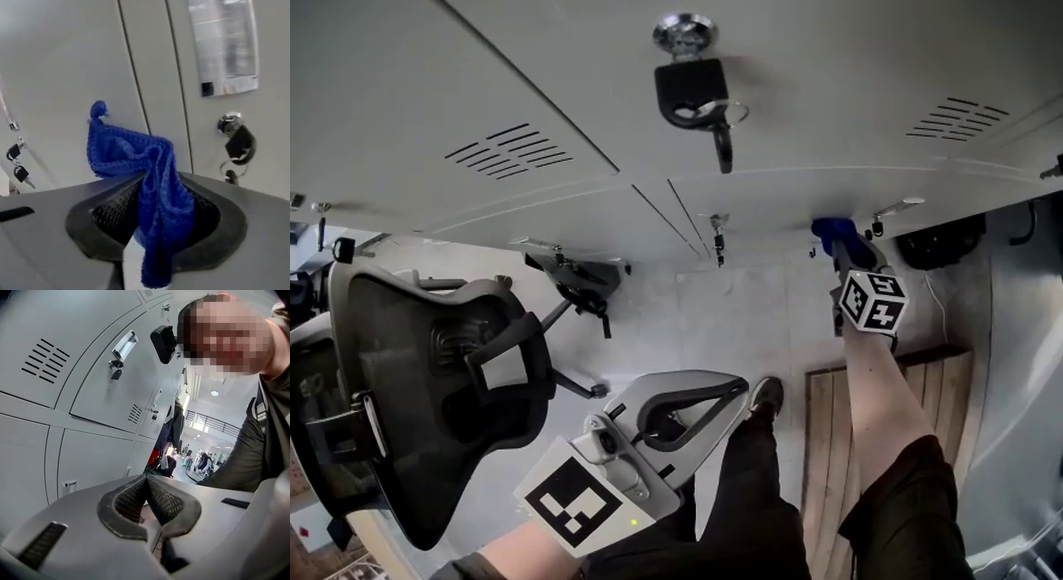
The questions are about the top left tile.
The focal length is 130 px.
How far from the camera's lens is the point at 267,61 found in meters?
0.057

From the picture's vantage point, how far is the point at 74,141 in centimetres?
13.7

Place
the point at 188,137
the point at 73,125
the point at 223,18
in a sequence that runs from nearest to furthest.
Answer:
the point at 223,18
the point at 188,137
the point at 73,125

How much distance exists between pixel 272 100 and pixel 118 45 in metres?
0.127

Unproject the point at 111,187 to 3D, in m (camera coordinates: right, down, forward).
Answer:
(-0.022, 0.028, 0.088)

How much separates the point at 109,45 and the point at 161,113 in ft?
0.210

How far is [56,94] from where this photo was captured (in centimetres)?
11.0

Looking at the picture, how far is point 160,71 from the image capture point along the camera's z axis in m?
0.080

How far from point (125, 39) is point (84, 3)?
0.047 m

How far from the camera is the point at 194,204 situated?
81 mm

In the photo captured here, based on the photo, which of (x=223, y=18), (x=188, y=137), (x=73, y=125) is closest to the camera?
(x=223, y=18)

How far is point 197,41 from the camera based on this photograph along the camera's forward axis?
0.207ft

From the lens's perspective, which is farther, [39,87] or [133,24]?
[39,87]

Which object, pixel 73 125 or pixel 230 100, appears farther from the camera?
pixel 73 125

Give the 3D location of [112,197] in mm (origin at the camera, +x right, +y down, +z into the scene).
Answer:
(-19, 32, 80)

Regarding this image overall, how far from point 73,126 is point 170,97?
0.099 m

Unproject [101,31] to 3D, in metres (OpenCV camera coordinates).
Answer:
(-0.035, -0.078, 0.071)

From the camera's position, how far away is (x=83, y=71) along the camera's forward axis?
9.2 cm

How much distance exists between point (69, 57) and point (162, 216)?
13.9 centimetres

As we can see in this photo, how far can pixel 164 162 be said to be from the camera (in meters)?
0.105

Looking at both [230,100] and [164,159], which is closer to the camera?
[230,100]

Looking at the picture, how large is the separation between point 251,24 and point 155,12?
0.221ft

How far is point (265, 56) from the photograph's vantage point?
0.056 m
